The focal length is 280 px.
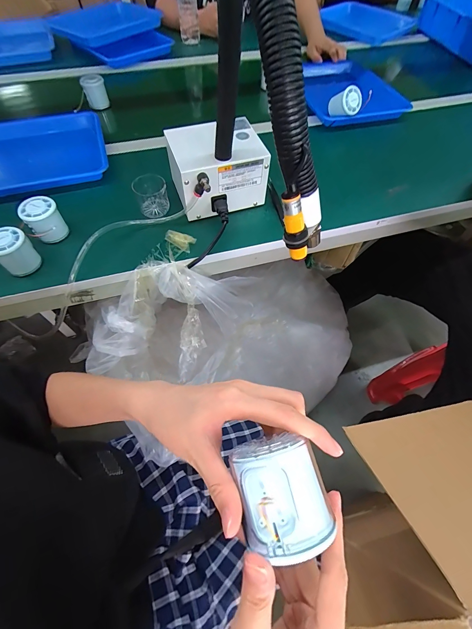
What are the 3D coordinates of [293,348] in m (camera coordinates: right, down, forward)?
(0.145, 0.086, 0.713)

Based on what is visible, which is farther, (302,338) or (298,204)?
(302,338)

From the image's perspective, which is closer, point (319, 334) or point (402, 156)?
point (402, 156)

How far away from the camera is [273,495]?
167 mm

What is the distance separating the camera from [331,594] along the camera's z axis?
0.17 meters

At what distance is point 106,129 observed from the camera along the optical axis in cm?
79.3

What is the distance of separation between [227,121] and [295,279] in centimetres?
44.6

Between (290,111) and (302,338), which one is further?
(302,338)

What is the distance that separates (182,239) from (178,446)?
377 mm

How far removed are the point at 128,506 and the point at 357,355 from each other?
103.7cm

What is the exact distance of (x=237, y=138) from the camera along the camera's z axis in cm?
50.2

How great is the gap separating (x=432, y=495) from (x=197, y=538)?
332 millimetres

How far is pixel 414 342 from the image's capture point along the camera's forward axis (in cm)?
120.1

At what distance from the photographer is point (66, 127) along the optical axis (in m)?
0.68

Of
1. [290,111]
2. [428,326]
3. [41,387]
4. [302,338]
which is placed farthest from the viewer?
[428,326]

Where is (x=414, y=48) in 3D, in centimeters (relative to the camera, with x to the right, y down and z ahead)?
(61.3, -91.4, 96.9)

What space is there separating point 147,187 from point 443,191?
61.6 centimetres

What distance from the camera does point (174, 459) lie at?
0.44 metres

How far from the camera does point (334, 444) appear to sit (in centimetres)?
18.5

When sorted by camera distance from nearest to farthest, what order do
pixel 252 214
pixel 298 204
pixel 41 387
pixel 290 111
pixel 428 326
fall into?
pixel 290 111 < pixel 298 204 < pixel 41 387 < pixel 252 214 < pixel 428 326

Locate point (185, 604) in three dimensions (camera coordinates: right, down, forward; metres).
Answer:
(-0.070, 0.405, 0.393)

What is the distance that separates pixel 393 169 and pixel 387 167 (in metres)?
0.01

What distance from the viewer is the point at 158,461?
43.4 centimetres
